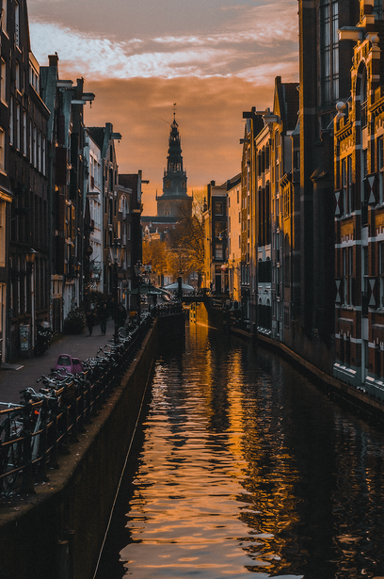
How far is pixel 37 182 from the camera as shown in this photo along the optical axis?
4050 cm

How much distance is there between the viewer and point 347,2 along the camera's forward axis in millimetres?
43217

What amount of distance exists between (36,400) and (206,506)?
6.79 meters

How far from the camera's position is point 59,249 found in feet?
154

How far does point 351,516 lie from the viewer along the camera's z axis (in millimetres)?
16628

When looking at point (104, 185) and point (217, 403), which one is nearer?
point (217, 403)

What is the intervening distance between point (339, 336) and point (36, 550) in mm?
29209

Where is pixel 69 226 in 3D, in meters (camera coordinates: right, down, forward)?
(-8.36, -4.29, 55.46)

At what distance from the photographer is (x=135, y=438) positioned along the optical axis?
25.9 meters

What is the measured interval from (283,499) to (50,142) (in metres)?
31.7

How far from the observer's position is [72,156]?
2217 inches

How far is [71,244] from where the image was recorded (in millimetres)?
56268

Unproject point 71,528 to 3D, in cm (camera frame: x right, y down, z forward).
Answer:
(-155, 307, 1044)

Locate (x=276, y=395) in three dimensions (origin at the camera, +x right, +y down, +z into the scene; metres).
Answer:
(3.69, 4.66, 35.58)

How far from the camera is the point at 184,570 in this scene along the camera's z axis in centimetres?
1352

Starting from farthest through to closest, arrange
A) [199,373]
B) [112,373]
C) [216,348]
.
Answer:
[216,348], [199,373], [112,373]

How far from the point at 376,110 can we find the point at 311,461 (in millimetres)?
14568

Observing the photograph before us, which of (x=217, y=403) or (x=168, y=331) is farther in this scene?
(x=168, y=331)

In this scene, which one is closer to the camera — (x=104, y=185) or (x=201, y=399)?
(x=201, y=399)

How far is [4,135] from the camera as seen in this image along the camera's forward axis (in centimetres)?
3035

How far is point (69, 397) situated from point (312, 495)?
25.0 ft

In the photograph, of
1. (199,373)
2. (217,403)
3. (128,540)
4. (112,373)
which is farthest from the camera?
(199,373)

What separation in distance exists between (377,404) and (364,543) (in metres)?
13.1
